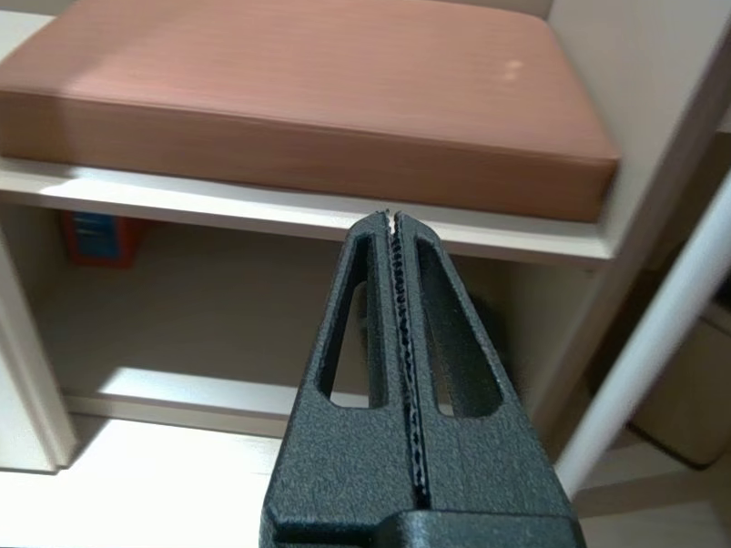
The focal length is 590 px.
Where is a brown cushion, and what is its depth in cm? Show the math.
Position in the image: (210, 77)
Endpoints: (10, 54), (598, 122)
Apparent span = sqrt((598 - 10)^2 + (122 - 54)^2) = 592 px
Physical span: about 66.8 cm
Depth = focal length * physical span / apparent span = 590 * 66.8 / 592 = 66.6 cm
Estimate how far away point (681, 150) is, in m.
0.531
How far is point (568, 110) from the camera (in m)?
0.664
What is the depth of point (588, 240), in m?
0.637
